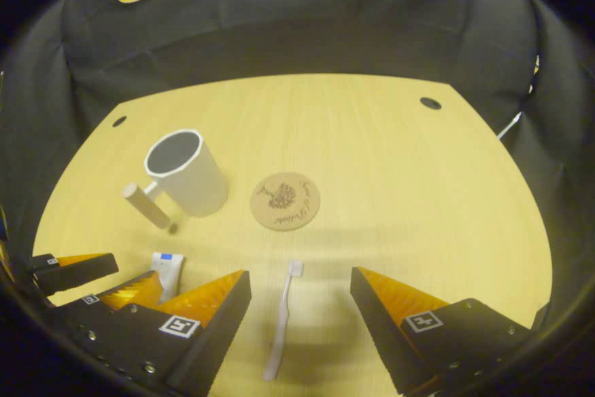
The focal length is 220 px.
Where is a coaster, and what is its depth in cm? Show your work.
Position in the image: (285, 196)
Endpoints: (250, 201), (319, 201)
Apparent size = 319 - 250 = 69 px
Actual size ≈ 8.4 cm
Depth = focal length * actual size / apparent size = 220 * 8.4 / 69 = 26.8 cm
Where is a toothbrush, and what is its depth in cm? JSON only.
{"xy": [294, 267], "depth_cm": 22.1}
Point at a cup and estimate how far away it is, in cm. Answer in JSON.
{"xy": [182, 169], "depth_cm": 18.7}
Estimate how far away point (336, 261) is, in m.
0.22
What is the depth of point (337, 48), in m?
0.45
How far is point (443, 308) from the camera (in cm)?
7.2
